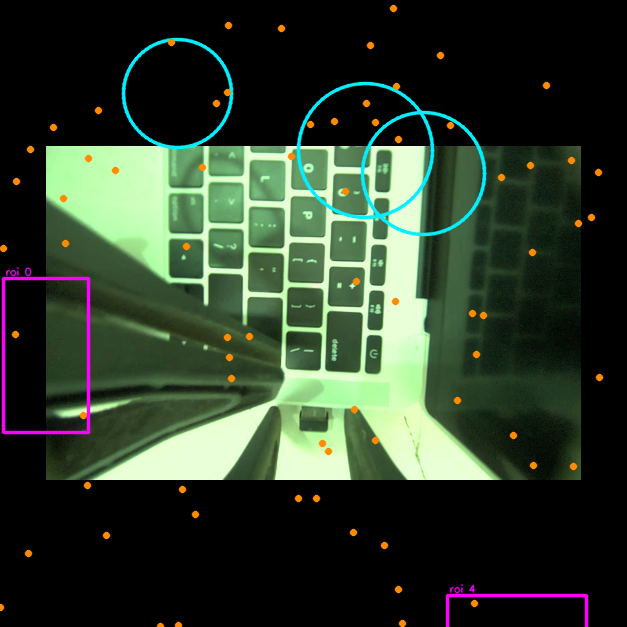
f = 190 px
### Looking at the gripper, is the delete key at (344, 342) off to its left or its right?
right

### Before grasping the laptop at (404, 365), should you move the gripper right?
yes

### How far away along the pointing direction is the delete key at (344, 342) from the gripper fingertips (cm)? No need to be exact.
1 cm

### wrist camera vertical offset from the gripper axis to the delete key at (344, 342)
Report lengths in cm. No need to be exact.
up: 4 cm

